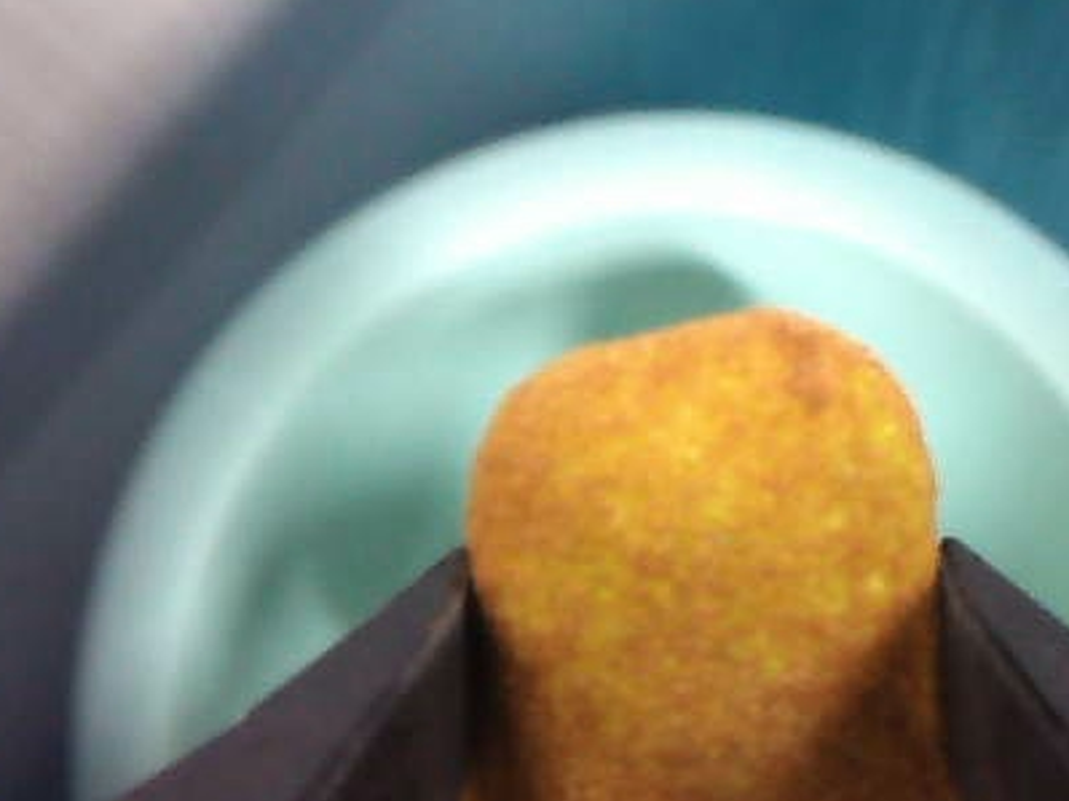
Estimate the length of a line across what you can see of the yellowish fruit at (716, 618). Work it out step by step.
Actual span ≈ 4.1 cm
Edges: (483, 618), (939, 618)
Apparent span = 939 - 483 = 456 px
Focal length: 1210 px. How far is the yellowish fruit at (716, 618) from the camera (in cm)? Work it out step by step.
Depth = focal length * actual span / apparent span = 1210 * 4.1 / 456 = 10.9 cm
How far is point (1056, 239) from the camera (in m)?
0.20
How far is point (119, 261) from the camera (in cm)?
19.1
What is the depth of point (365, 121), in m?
0.20
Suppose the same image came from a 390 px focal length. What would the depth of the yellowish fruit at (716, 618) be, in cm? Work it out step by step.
Depth = focal length * actual span / apparent span = 390 * 4.1 / 456 = 3.5 cm
